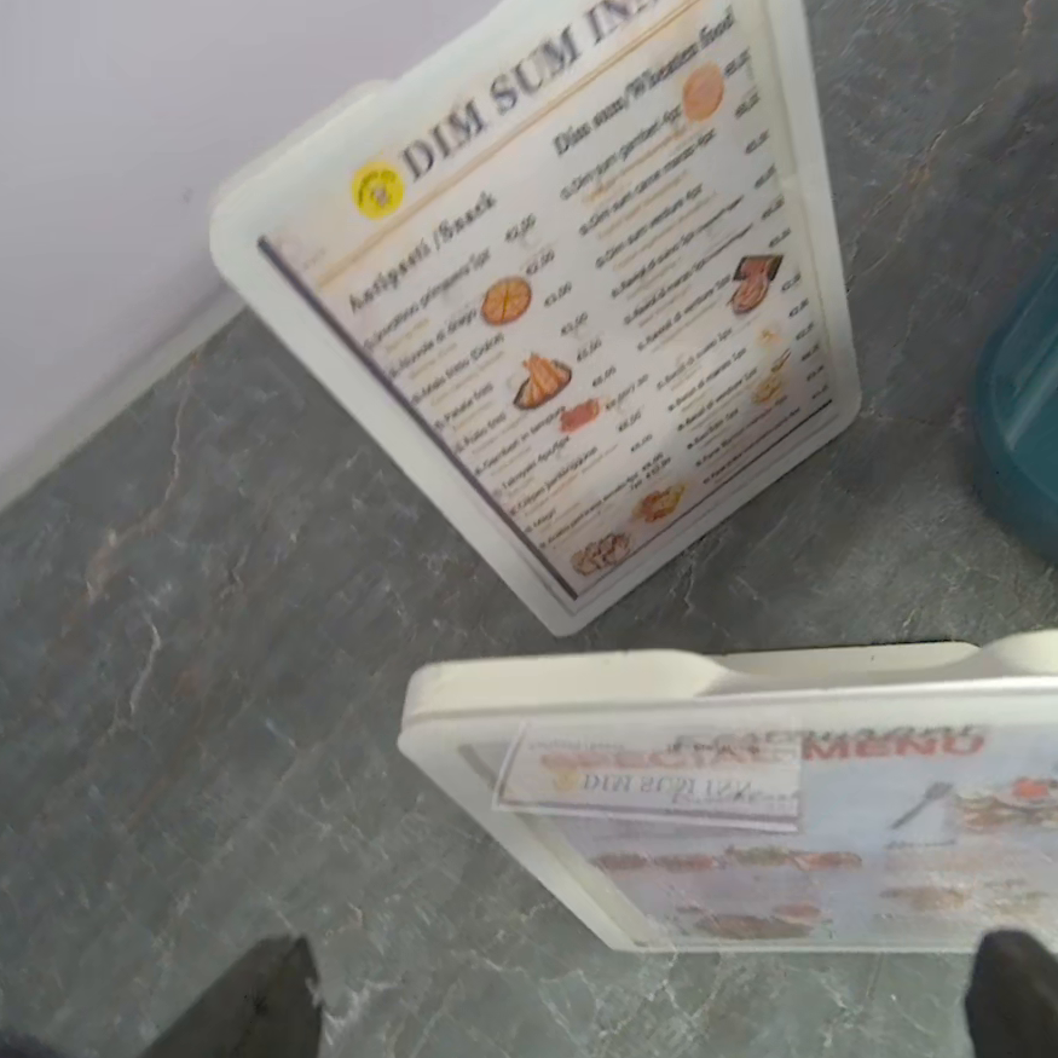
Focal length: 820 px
Check whether the width of the DIM SUM INN menu @ (547, 242) is under 21 cm. (Y/N)
Answer:
Y
